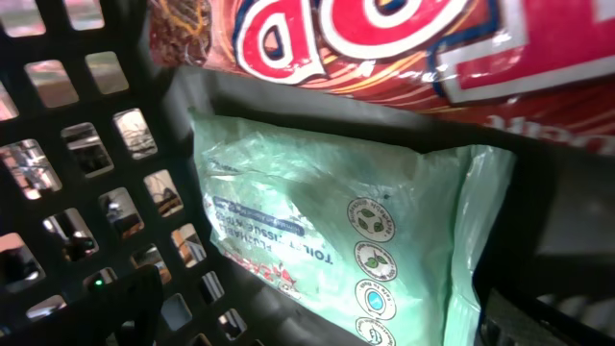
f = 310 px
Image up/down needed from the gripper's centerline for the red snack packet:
up
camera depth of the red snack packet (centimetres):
5
